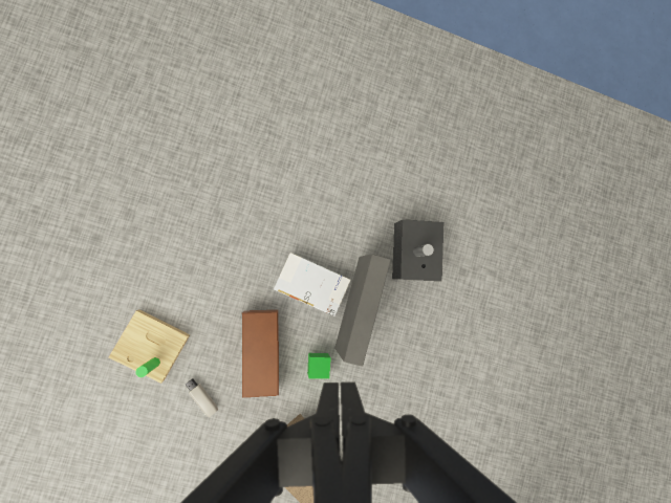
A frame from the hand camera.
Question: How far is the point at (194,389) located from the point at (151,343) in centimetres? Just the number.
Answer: 7.8

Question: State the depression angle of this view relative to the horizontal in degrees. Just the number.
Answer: 82

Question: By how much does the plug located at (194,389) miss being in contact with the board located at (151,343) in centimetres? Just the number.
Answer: 2.5

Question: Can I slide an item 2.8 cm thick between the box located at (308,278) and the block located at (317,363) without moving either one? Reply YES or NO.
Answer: YES

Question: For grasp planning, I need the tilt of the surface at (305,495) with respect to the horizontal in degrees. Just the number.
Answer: 16

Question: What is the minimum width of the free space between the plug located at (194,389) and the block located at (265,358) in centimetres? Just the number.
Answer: 3.8

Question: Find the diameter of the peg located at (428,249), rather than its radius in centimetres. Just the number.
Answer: 1.4

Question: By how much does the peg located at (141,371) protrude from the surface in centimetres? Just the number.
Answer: 4.3

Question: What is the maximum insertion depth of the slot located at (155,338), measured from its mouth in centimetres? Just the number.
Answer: 0.3

